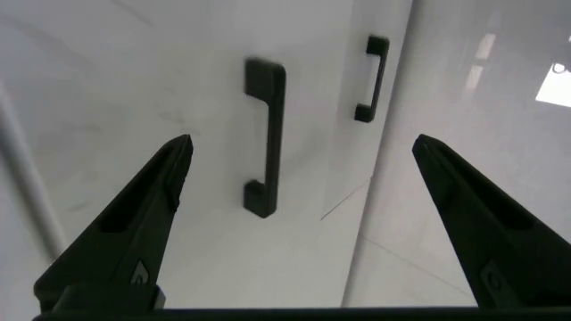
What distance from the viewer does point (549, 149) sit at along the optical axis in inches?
15.77

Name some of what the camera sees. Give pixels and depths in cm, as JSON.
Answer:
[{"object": "black drawer handle", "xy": [275, 137], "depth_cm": 20.4}]

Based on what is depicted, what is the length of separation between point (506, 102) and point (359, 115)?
245mm

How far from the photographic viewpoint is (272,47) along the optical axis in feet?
0.664

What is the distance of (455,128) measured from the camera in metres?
0.474

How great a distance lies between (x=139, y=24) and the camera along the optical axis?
5.59 inches

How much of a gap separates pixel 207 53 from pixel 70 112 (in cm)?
7.7

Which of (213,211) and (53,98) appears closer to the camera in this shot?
(53,98)

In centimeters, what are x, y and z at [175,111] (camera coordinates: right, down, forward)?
(-6.3, -3.1, 17.0)

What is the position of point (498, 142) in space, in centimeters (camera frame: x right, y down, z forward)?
(32.4, -3.5, 43.9)

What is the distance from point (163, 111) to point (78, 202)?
0.066 meters

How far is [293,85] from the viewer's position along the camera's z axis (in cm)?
23.3

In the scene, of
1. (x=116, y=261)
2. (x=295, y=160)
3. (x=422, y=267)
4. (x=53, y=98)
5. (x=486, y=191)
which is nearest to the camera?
(x=116, y=261)

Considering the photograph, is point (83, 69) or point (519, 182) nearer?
point (83, 69)

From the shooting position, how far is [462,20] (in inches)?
16.76

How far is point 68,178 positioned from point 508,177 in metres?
0.541

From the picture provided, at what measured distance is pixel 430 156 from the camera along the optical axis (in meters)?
0.115

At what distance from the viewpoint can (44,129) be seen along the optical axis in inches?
5.18
